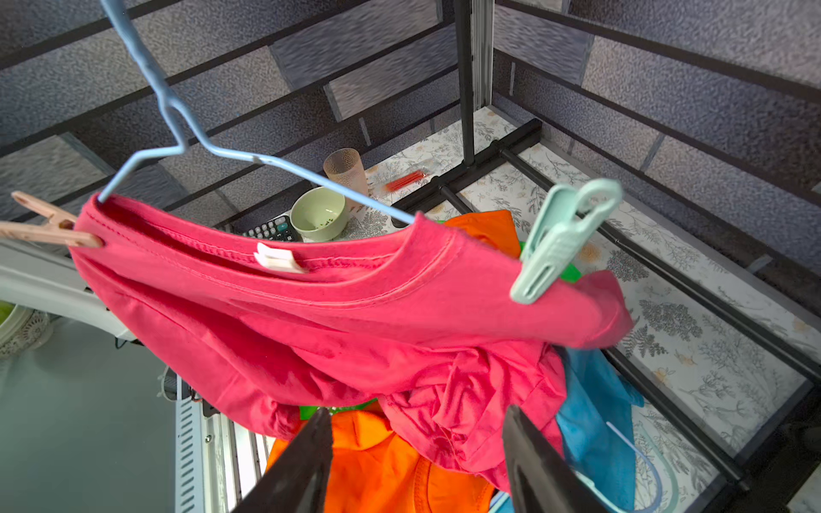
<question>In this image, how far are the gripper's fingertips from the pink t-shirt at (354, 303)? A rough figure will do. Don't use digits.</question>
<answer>ten centimetres</answer>
